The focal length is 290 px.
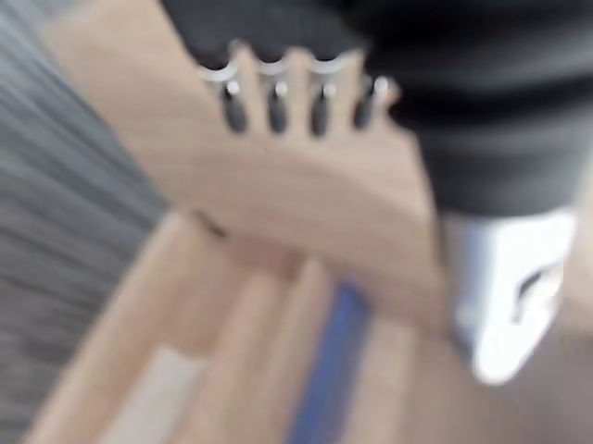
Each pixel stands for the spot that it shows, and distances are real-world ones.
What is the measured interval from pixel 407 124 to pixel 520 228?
0.050 meters

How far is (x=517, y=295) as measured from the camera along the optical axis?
4.69 inches

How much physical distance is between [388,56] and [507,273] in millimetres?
90

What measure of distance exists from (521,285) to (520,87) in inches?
3.20

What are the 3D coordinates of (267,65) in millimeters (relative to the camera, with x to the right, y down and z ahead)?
(-15, -71, 119)

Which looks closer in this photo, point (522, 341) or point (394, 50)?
point (394, 50)

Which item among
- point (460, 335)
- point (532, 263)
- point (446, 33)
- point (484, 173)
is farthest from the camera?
point (460, 335)

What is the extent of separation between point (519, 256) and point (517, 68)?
0.216 ft

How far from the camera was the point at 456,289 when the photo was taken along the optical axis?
0.403 feet

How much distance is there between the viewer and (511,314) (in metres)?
0.127

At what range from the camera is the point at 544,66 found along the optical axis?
2.37 inches

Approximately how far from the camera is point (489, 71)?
6.2 cm

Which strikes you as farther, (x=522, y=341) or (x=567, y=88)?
(x=522, y=341)

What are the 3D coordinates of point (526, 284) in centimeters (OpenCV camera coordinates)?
(8.9, 1.8, 11.6)

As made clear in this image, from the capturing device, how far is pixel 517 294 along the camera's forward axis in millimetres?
119

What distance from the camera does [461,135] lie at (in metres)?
0.074

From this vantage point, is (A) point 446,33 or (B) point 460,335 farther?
(B) point 460,335

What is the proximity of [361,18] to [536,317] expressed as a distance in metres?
0.146

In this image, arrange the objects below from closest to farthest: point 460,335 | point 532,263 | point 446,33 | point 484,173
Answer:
point 446,33 < point 484,173 < point 532,263 < point 460,335

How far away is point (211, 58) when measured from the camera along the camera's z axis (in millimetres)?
91

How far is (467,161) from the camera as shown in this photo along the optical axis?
3.23 inches

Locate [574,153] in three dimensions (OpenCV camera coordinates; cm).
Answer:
(6.8, -2.2, 7.3)

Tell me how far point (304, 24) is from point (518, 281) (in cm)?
11.5
